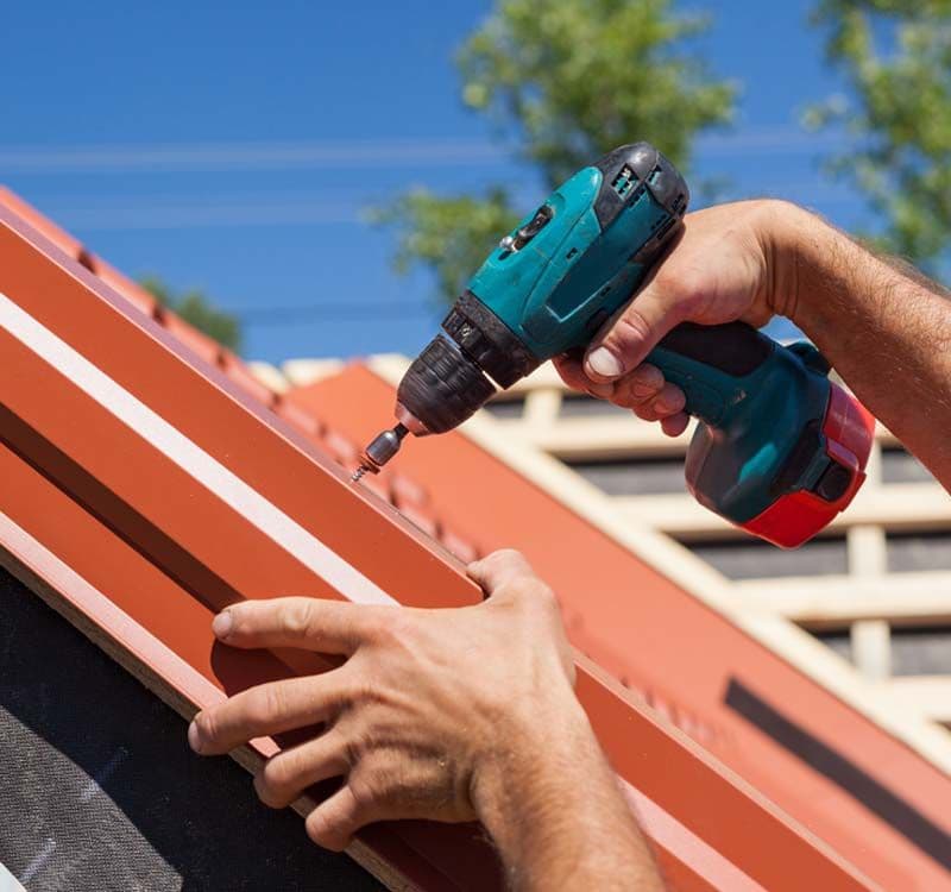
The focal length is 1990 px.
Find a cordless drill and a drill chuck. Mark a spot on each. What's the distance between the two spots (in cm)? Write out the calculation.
Cordless drill: pixel (722, 371), depth ≈ 106.8 cm
Drill chuck: pixel (441, 389), depth ≈ 101.2 cm
Gap across the image ≈ 15.0 cm
Depth gap = 106.8 - 101.2 = 5.6 cm
Straight-line distance = √(gap across the image² + depth gap²) = √(15.0² + 5.6²) = 16.0 cm
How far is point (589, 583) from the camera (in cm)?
139.0
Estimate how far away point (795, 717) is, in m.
1.306
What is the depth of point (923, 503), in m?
1.487
